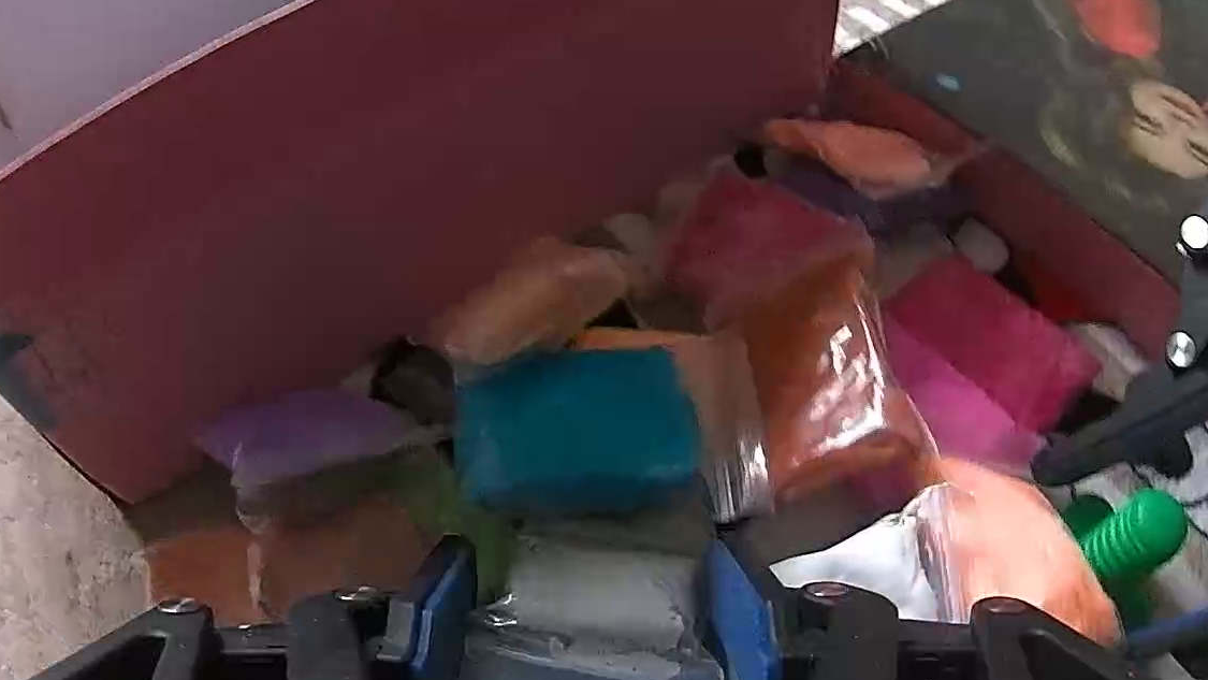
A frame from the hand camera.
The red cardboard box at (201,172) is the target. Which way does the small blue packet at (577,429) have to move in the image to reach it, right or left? left
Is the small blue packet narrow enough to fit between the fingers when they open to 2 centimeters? no
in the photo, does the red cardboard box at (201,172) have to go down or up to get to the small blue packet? down
